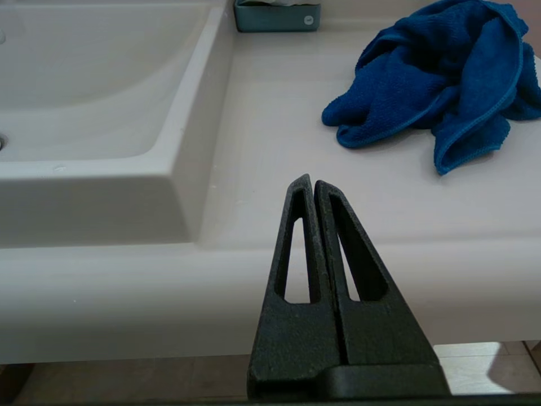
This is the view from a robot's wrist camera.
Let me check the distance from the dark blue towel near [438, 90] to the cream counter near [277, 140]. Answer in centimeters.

About 15.0 cm.

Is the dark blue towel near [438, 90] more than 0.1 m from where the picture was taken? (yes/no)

yes

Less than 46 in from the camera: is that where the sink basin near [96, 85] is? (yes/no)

yes

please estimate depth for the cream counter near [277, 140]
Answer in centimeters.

Depth: 31.5 cm.

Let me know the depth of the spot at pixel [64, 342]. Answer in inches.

It's 8.5 in away.

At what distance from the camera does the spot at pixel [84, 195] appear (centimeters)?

Around 20.1 cm.

